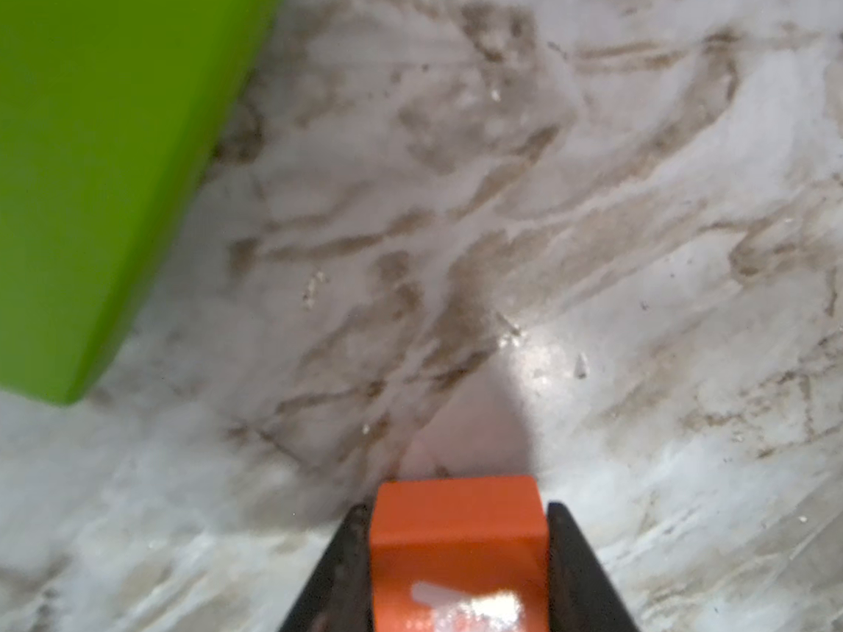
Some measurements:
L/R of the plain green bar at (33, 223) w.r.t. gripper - Left.
